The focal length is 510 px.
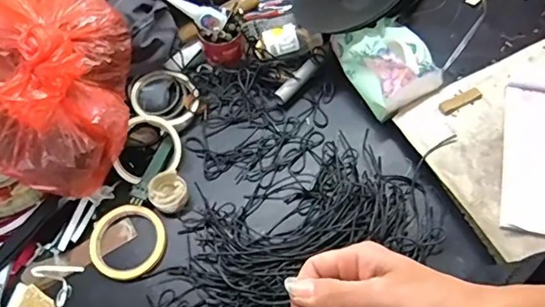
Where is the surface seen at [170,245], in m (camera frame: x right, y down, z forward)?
(-0.130, 0.117, 0.650)

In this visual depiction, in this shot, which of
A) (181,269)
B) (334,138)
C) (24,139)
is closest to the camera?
(24,139)

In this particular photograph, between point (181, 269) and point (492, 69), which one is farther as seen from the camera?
point (492, 69)

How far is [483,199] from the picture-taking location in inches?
24.28

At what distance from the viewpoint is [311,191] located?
0.660 m

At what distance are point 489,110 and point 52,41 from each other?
1.784 feet

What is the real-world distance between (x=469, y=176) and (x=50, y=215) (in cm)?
53.9

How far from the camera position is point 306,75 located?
716 mm

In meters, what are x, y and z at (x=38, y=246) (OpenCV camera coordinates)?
(-0.300, 0.119, 0.656)

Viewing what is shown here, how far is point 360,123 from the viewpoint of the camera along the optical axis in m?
0.718

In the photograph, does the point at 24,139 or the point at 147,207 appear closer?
the point at 24,139

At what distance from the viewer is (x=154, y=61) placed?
2.332ft

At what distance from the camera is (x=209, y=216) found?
65.9 cm

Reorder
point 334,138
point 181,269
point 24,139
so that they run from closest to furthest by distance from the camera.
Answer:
point 24,139, point 181,269, point 334,138

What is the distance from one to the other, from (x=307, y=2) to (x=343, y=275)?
498mm

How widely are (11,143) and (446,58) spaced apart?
0.616 m

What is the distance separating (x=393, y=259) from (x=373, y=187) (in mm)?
349

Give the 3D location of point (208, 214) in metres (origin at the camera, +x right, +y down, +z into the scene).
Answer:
(-0.083, 0.079, 0.660)

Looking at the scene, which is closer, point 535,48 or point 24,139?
point 24,139

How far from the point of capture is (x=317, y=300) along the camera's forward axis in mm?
308

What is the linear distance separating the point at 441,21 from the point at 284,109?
0.908 ft

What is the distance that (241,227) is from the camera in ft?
2.114

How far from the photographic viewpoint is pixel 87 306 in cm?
61.9
